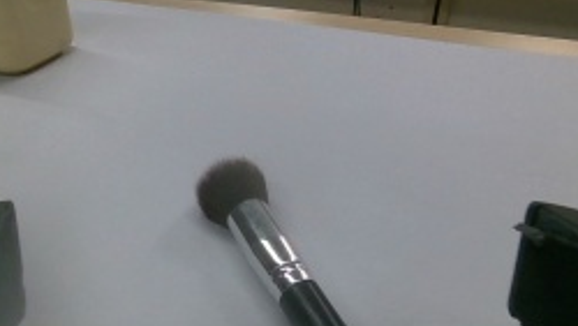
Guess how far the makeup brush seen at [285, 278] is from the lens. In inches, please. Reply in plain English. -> From the lens, the makeup brush seen at [285, 278] is about 7.5 in away.
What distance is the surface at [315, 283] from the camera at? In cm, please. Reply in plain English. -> The camera is separated from the surface at [315, 283] by 19.1 cm.
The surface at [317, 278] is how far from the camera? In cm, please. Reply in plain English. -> In this image, the depth of the surface at [317, 278] is roughly 21.3 cm.
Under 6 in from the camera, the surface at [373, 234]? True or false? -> False.
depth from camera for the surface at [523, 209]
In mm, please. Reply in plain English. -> The camera is separated from the surface at [523, 209] by 254 mm.
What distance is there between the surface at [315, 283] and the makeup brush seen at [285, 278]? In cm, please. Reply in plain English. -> The 3D distance between the surface at [315, 283] and the makeup brush seen at [285, 278] comes to 1.1 cm.
